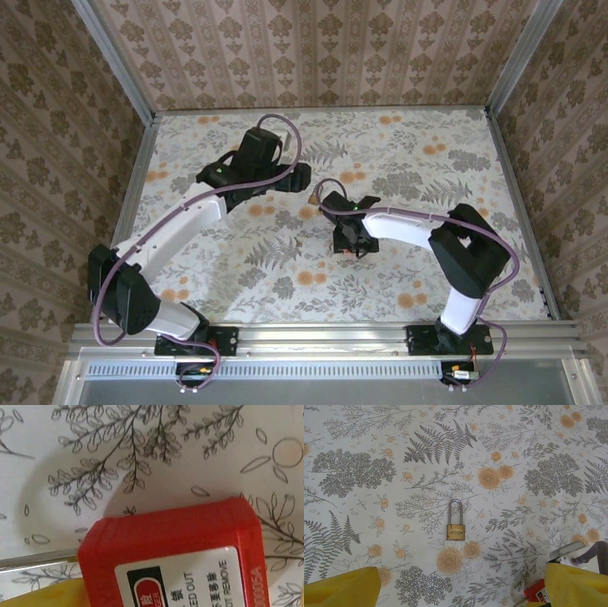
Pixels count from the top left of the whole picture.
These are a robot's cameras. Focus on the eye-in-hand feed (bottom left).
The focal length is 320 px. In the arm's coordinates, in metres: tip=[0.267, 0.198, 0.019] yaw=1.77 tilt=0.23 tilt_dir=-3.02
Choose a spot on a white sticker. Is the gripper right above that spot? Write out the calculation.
White sticker: at (185, 596)
Spot straight below the gripper: (199, 591)
Gap right in the image: about -0.004 m
Gap up in the image: about 0.007 m
Image right, in the arm's axes = (cos(yaw), sin(yaw)) = (cos(1.77), sin(1.77)) = (-0.198, 0.980)
Image up, in the arm's axes = (-sin(yaw), cos(yaw)) = (-0.980, -0.198)
Move = gap right * image right + gap up * image up = -0.004 * (-0.198, 0.980) + 0.007 * (-0.980, -0.198) = (-0.006, -0.005) m
Goal = tip + move = (0.267, 0.198) + (-0.006, -0.005) = (0.261, 0.193) m
Distance to move = sqrt((-0.006)^2 + (-0.005)^2) = 0.008 m
Lined up (within 0.02 m)? 0.008 < 0.02, so yes
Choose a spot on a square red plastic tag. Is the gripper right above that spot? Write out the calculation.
Square red plastic tag: at (177, 544)
Spot straight below the gripper: (199, 591)
Gap right in the image: about -0.006 m
Gap up in the image: about 0.022 m
Image right, in the arm's axes = (cos(yaw), sin(yaw)) = (cos(1.77), sin(1.77)) = (-0.198, 0.980)
Image up, in the arm's axes = (-sin(yaw), cos(yaw)) = (-0.980, -0.198)
Move = gap right * image right + gap up * image up = -0.006 * (-0.198, 0.980) + 0.022 * (-0.980, -0.198) = (-0.020, -0.010) m
Goal = tip + move = (0.267, 0.198) + (-0.020, -0.010) = (0.247, 0.188) m
Distance to move = sqrt((-0.020)^2 + (-0.010)^2) = 0.022 m
Lined up (within 0.02 m)? 0.022 >= 0.02, so no
